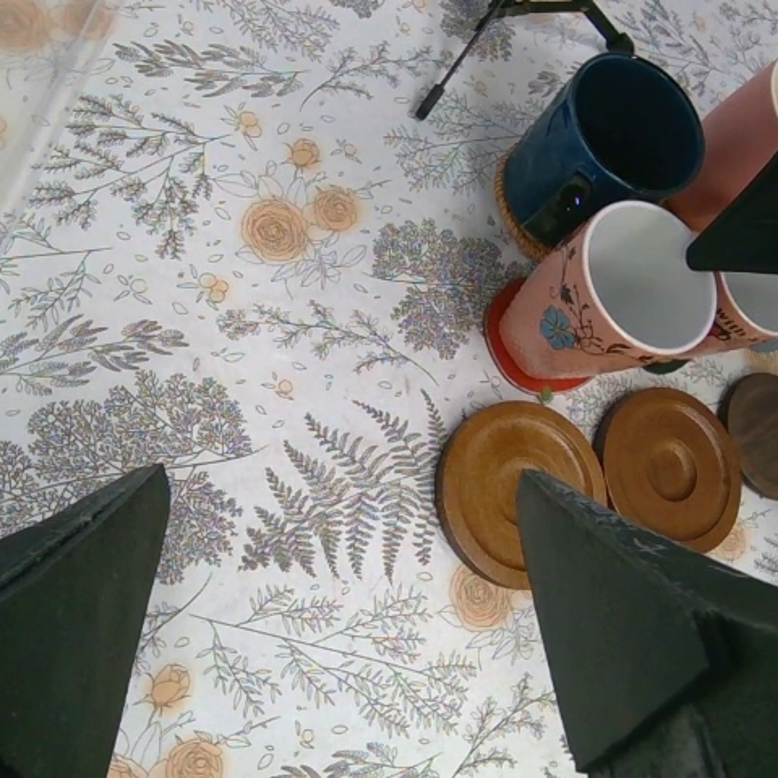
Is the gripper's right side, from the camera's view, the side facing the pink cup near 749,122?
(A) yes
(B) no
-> A
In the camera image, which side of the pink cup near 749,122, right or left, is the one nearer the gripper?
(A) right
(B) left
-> B
